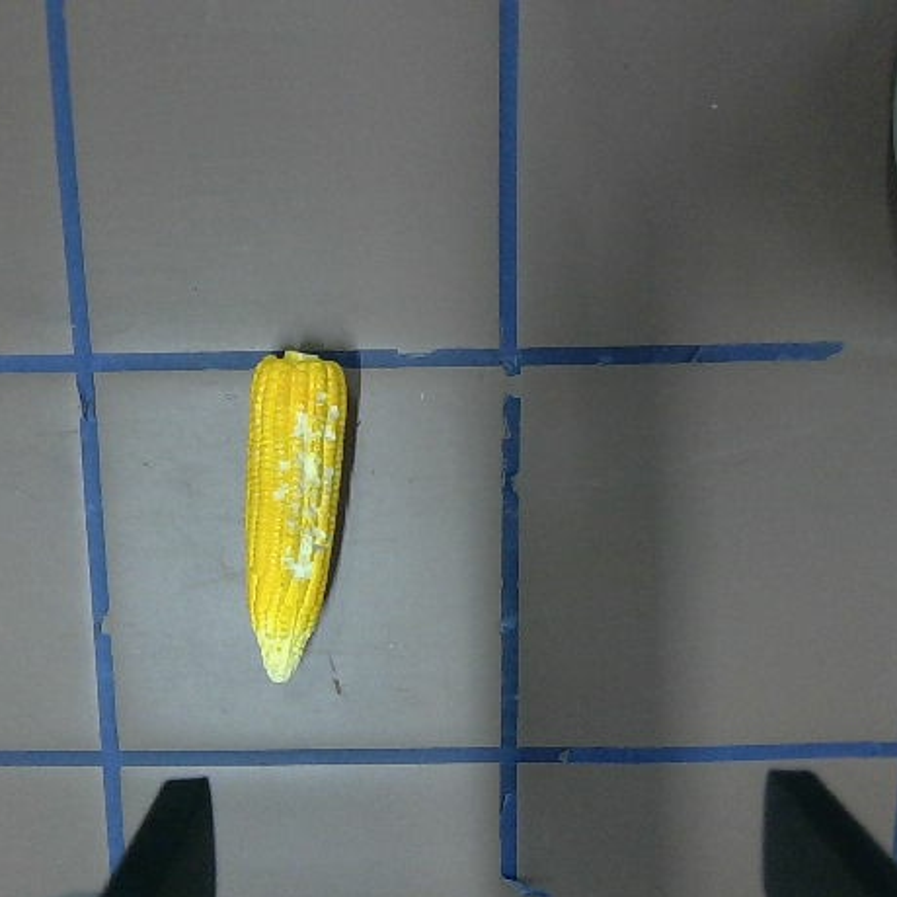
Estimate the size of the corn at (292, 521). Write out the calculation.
Actual span ≈ 18.2 cm
Edges: (282, 683), (303, 352)
Span in the image = √((303 − 282)² + (683 − 352)²) = 332 px
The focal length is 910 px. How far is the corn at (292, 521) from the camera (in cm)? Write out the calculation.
Distance = focal length × actual span ÷ span in the image = 910 × 18.2 ÷ 332 = 49.9 cm
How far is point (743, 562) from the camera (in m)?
0.52
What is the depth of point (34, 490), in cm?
51.7
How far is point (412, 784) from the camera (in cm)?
54.8
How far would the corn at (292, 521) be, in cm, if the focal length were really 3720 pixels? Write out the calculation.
Distance = focal length × actual span ÷ span in the image = 3720 × 18.2 ÷ 332 = 203.9 cm
